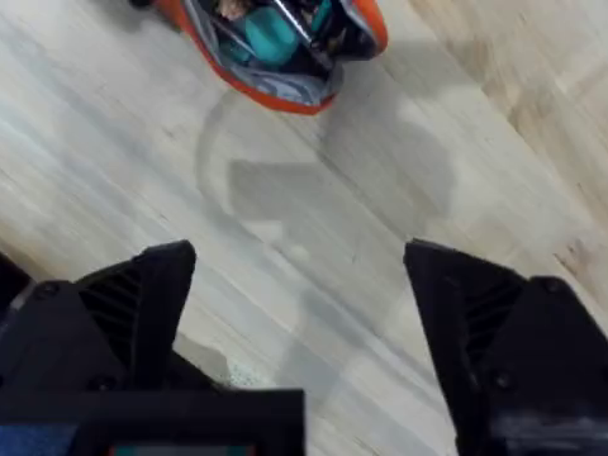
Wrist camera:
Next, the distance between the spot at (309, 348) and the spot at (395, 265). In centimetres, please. 12.4 centimetres
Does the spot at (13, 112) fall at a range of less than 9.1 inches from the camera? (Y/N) N
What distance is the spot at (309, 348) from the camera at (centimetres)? 47.5 centimetres
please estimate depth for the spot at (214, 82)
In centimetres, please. 37.9 centimetres
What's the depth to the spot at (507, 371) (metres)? 0.108 metres
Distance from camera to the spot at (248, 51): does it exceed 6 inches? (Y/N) Y
